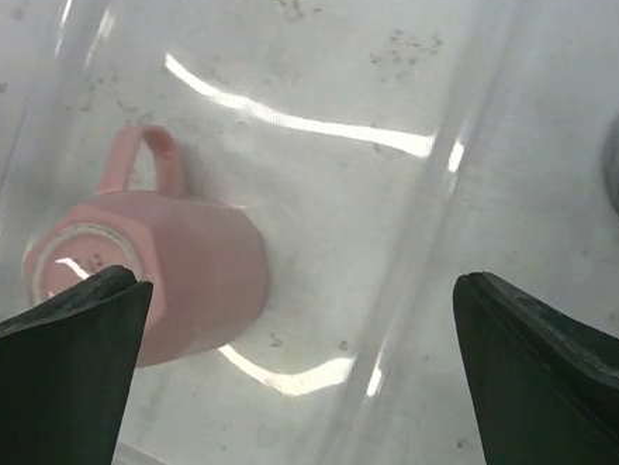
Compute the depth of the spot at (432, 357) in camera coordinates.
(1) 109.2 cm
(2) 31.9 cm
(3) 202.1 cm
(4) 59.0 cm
2
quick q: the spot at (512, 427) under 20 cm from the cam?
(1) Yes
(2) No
1
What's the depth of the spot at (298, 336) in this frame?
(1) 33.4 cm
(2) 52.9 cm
1
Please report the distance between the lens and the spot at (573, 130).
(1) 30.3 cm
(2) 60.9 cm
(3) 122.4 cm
1
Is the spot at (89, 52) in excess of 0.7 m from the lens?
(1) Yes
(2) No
2
